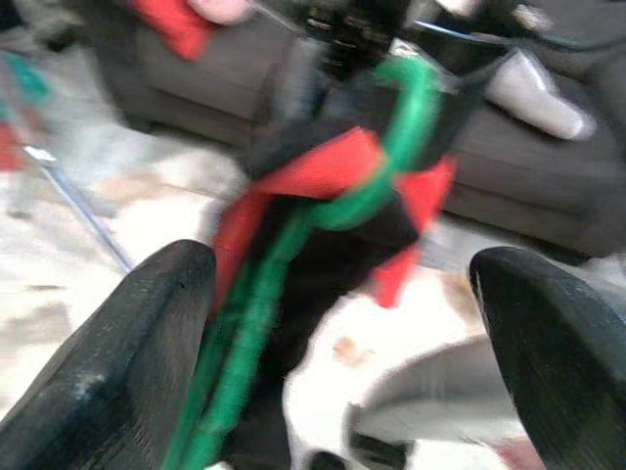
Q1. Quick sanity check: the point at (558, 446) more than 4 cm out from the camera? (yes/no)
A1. Yes

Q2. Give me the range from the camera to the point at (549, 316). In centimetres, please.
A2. 6.9

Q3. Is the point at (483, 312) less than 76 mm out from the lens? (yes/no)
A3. No

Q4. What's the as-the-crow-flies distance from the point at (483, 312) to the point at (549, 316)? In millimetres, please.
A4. 29

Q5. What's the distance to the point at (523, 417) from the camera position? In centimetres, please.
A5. 7.9

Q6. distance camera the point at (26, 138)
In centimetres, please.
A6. 75.5

